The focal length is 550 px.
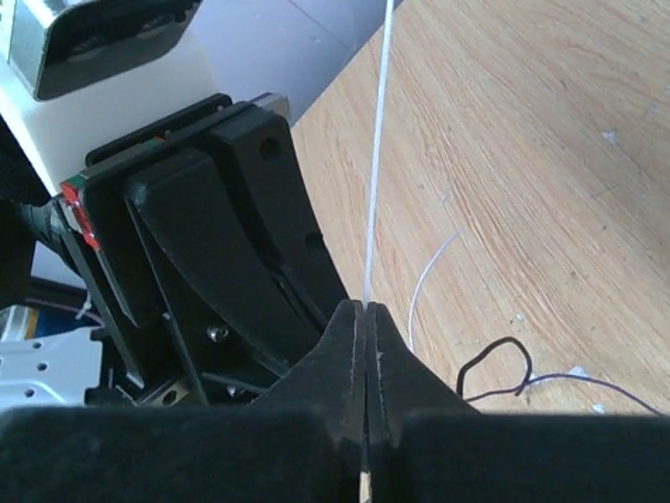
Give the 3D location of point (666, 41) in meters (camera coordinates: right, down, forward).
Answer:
(0.211, -0.134, 0.332)

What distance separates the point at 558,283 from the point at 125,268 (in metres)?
0.27

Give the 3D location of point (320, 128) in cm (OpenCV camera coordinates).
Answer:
(-1.5, -13.3, 60.5)

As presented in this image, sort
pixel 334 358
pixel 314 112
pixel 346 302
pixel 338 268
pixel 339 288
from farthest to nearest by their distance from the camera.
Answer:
pixel 314 112 > pixel 338 268 > pixel 339 288 > pixel 346 302 > pixel 334 358

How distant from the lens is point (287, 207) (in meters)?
0.17

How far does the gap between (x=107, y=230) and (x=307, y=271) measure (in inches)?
2.30

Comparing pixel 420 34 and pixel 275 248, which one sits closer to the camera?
pixel 275 248

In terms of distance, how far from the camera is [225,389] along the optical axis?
19.6cm

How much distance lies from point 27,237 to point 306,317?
16.2 centimetres

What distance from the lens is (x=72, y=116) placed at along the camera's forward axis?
0.490 feet

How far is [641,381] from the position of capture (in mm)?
286

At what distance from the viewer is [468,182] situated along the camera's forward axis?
0.42 m

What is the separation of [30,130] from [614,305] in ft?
0.97

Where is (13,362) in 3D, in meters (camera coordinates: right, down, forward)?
(-0.218, 0.076, 0.394)

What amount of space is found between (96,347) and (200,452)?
407 mm

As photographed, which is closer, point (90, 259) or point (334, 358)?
point (334, 358)

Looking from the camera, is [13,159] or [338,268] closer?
[13,159]

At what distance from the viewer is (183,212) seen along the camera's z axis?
15.2 centimetres

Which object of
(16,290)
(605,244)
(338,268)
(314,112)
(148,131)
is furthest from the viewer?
(314,112)

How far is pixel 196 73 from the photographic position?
0.17 meters

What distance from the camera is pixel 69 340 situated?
405 millimetres

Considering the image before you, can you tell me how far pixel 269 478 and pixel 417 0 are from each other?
22.87 inches

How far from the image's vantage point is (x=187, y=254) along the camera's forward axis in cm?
15.4
